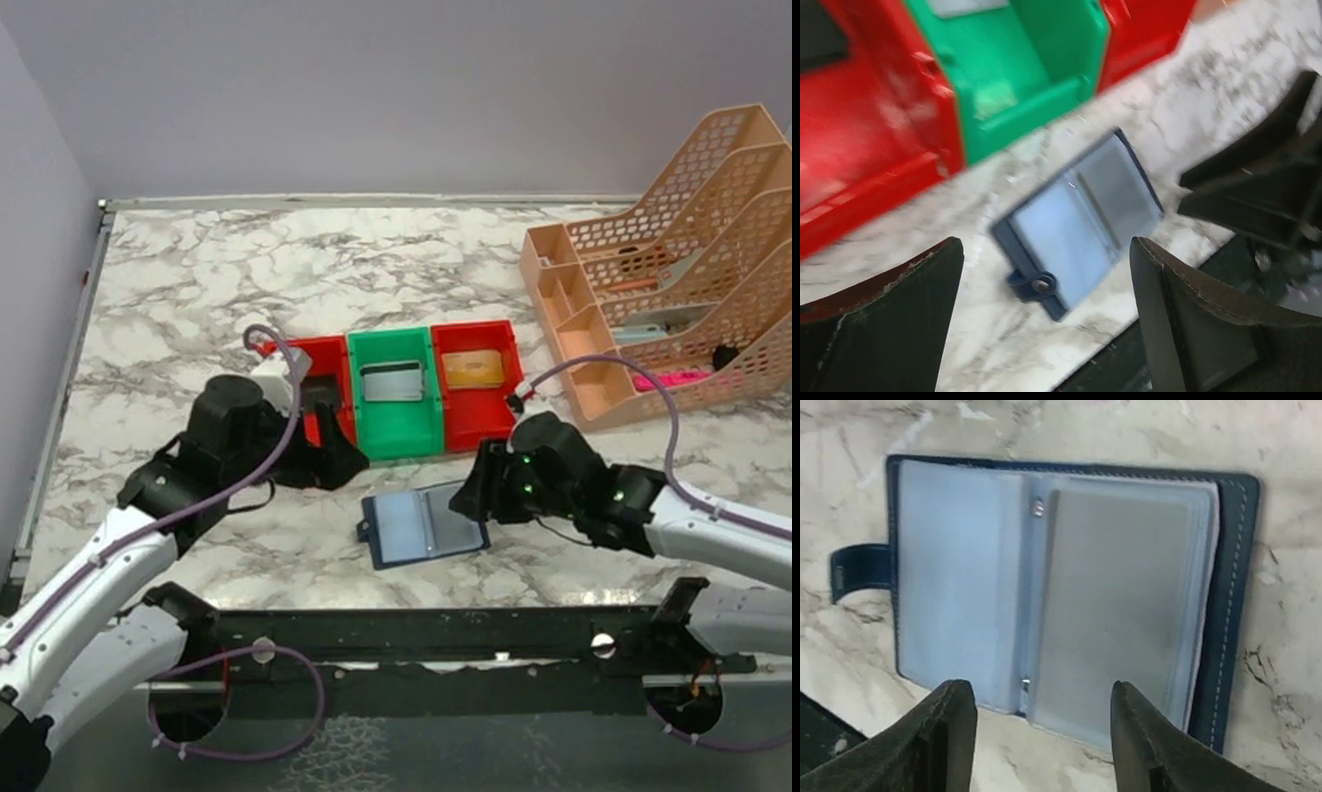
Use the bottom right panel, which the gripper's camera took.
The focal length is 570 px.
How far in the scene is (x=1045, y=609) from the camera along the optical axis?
21.2 centimetres

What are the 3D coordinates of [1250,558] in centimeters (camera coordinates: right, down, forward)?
(5.9, -1.2, 17.8)

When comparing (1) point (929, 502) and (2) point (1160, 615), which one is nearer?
(2) point (1160, 615)

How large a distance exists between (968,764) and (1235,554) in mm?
100

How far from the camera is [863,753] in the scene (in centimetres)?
9.4

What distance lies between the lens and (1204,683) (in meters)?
0.185

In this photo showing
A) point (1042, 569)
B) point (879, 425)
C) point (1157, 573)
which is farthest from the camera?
point (879, 425)

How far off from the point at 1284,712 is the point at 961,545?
0.435 feet

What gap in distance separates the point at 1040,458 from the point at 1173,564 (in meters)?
0.067

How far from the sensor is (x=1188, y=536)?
0.588 ft

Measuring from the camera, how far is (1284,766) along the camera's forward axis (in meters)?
0.183

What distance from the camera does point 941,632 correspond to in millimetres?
241

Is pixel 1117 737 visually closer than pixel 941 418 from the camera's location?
Yes

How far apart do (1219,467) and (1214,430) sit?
0.037ft

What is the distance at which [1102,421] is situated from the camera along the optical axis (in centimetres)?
19.8

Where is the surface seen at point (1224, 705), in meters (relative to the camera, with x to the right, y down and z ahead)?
(0.054, 0.036, 0.186)

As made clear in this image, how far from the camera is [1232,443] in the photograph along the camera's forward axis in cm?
17.6

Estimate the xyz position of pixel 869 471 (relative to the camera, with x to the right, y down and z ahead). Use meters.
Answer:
(-0.088, -0.057, 0.266)

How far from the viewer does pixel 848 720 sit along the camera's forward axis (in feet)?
1.019

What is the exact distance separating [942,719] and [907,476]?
0.148 meters

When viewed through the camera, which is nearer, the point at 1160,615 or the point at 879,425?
the point at 1160,615

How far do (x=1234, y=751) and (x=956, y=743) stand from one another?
0.111 m

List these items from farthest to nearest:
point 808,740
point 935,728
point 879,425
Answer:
1. point 808,740
2. point 879,425
3. point 935,728
